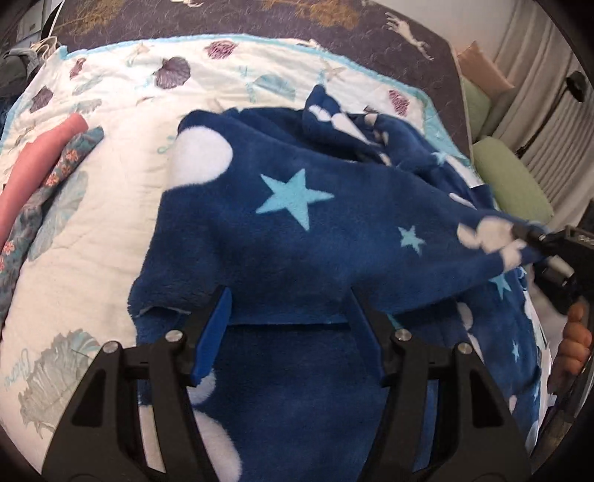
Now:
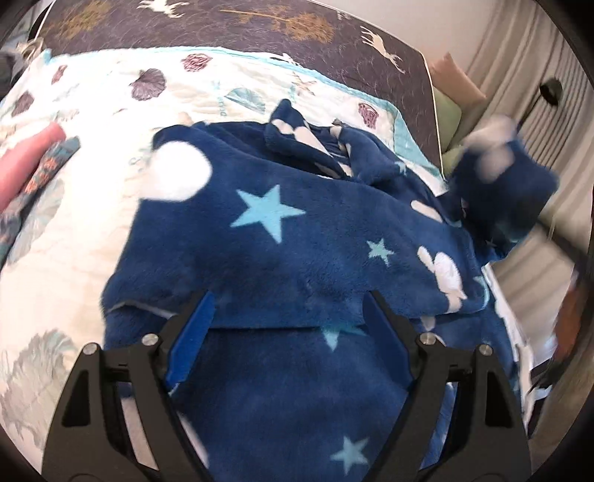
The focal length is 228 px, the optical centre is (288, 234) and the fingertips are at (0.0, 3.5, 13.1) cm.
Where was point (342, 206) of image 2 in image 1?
[371, 190]
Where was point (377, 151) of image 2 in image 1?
[415, 141]
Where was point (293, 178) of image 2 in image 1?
[320, 163]
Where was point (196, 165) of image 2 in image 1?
[217, 149]
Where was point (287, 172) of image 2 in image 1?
[313, 157]
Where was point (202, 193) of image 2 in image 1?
[224, 178]
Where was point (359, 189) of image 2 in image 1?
[390, 173]
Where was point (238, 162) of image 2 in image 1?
[261, 146]
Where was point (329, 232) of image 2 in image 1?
[358, 218]
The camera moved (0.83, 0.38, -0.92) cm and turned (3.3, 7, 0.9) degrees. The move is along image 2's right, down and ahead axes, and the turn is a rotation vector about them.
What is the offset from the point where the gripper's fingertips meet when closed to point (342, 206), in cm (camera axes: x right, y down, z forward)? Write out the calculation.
Match in image 1: (371, 190)
Lens distortion: small
Without the rotation = (371, 190) rotated by (-3.3, -7, -0.9) degrees = (339, 204)
Disparity in x = 339 - 342 = -3 px, too small to triangulate
Estimated depth ~ 18.8 cm
Right of the camera ~ 4.6 cm
Down from the camera ~ -2.4 cm
Offset = (right, down, depth) - fingertips = (4.6, -2.4, 18.8) - (0.0, 3.5, 13.1) = (4.6, -5.9, 5.7) cm
Between the fingers? no
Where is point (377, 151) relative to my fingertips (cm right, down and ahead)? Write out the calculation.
Match in image 1: (415, 141)
Lens distortion: too large to triangulate
Estimated depth ~ 27.5 cm
Right of the camera ~ 12.0 cm
Down from the camera ~ -11.2 cm
Offset = (right, down, depth) - fingertips = (12.0, -11.2, 27.5) - (0.0, 3.5, 13.1) = (12.0, -14.7, 14.4) cm
Between the fingers? no
